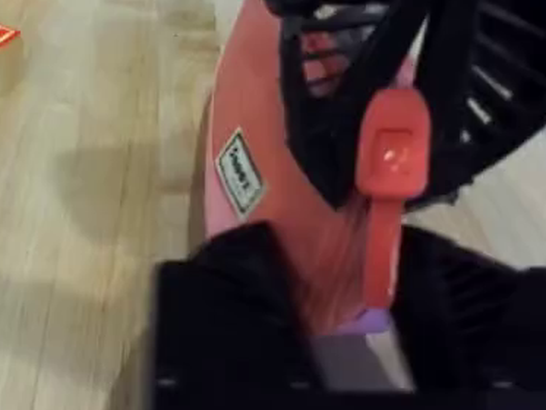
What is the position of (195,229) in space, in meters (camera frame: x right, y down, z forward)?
(-0.039, 0.012, 0.262)

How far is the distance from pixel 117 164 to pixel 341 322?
0.151 meters

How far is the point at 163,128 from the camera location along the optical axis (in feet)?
1.024

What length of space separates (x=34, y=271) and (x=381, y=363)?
15.4 centimetres

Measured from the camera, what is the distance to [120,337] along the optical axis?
0.209 m

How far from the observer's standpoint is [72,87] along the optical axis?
31.8 cm

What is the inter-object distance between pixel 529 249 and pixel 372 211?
0.593 feet

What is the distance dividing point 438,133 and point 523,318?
5.5 centimetres

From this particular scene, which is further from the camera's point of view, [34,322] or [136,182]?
[136,182]

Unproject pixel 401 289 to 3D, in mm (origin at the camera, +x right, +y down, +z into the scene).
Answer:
(40, 26, 174)

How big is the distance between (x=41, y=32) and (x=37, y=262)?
20.3 cm

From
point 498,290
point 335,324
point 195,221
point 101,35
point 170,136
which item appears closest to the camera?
point 498,290

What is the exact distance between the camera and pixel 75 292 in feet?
0.715

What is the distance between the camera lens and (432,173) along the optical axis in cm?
14.8

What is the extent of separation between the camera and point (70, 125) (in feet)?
0.960

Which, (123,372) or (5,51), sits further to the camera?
(5,51)

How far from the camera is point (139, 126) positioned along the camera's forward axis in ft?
1.006

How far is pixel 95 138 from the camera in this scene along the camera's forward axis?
0.290 m

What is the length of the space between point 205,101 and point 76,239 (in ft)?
0.461

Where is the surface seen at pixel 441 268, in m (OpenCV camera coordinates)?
(0.051, 0.020, 0.174)

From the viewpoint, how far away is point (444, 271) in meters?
0.174

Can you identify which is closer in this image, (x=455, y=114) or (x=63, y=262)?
(x=455, y=114)

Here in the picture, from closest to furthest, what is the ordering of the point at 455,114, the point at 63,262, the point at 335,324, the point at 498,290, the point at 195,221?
the point at 455,114 < the point at 498,290 < the point at 335,324 < the point at 63,262 < the point at 195,221
